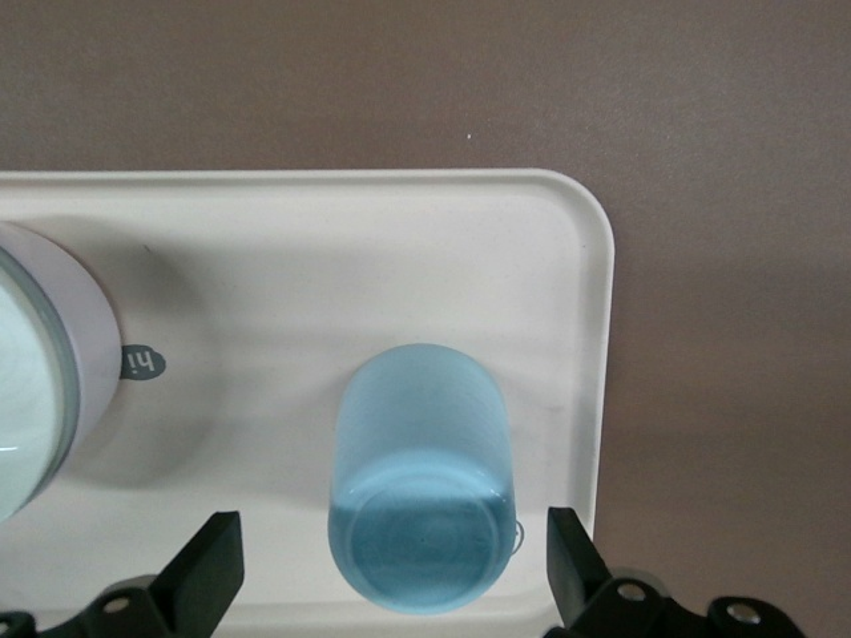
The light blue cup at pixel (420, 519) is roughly 0.054 meters across.
